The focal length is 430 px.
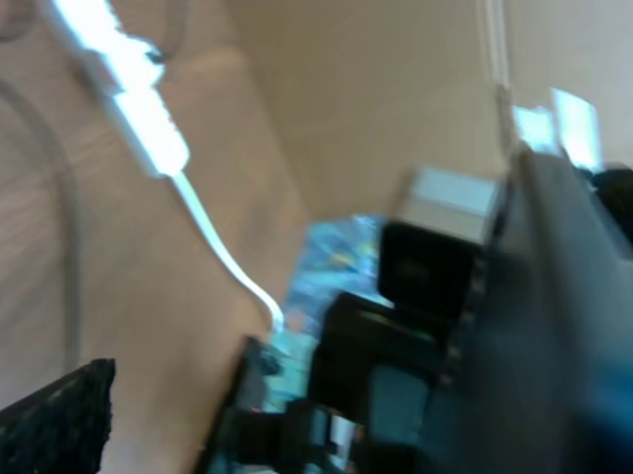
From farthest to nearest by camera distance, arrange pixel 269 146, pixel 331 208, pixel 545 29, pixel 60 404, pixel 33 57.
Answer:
pixel 331 208 → pixel 269 146 → pixel 545 29 → pixel 33 57 → pixel 60 404

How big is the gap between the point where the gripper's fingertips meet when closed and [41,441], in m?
0.051

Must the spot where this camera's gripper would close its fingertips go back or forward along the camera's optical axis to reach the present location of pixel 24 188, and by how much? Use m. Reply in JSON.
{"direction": "forward", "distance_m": 0.268}

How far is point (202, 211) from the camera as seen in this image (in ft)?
1.933

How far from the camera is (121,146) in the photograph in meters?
0.476

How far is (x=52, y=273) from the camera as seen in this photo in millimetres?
374

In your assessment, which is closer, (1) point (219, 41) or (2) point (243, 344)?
(2) point (243, 344)

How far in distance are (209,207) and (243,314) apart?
0.561 ft

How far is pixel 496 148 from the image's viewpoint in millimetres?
817

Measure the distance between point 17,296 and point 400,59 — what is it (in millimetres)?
677

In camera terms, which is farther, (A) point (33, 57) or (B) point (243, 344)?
(B) point (243, 344)

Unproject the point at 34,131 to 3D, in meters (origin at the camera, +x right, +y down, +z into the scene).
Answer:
(-0.253, -0.095, 0.380)

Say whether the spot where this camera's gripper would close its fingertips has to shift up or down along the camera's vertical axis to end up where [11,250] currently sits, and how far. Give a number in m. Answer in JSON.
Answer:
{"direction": "up", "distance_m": 0.023}

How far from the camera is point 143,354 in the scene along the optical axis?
1.501 feet

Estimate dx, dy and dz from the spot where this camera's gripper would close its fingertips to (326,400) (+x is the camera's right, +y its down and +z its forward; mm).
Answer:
(5, 32, 76)

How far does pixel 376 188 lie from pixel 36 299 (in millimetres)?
694

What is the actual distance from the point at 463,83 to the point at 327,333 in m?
0.725

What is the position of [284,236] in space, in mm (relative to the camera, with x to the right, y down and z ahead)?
(-63, -1, 840)

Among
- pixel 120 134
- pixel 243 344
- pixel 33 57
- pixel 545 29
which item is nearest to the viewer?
pixel 33 57

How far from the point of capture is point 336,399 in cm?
16.8

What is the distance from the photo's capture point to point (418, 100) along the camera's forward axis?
0.795 metres

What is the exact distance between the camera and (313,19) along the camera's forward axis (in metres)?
0.754

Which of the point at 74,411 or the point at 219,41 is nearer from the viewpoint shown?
the point at 74,411

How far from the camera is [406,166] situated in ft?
2.887

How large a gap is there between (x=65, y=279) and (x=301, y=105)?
59.1cm

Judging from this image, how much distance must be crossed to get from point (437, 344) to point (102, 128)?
0.432m

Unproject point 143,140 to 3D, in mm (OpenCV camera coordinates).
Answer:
(-196, -110, 483)
